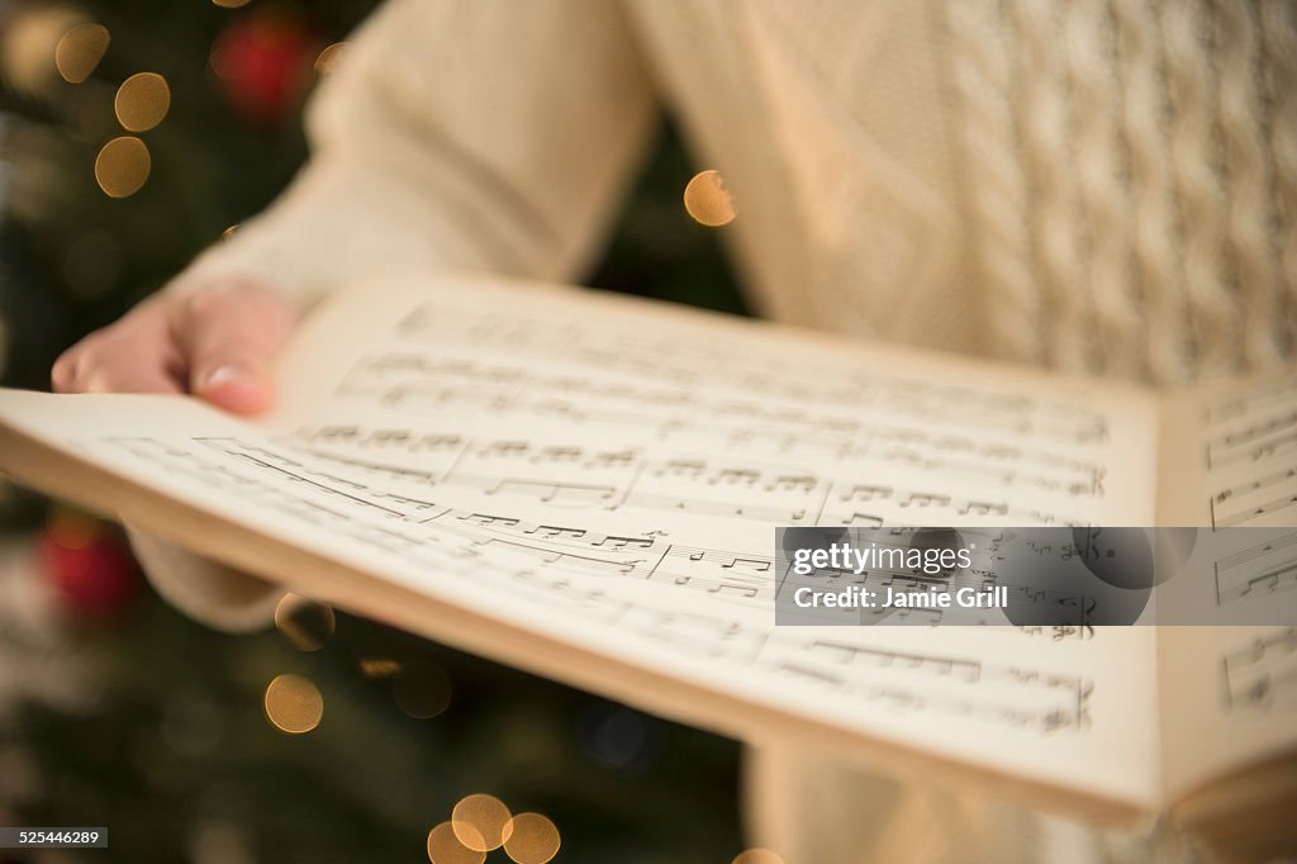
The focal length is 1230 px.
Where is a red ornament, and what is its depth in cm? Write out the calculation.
Pixel: (89, 565)
Edges: (51, 514), (120, 612)
Size in the image = sqrt((120 - 51)^2 + (612 - 514)^2) = 120 px
Real size: about 6.5 cm
Distance from the camera = focal length * real size / size in the image = 1230 * 6.5 / 120 = 66.6 cm
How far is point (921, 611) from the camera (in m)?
0.24
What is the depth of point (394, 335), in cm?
32.8
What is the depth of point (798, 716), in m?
0.21
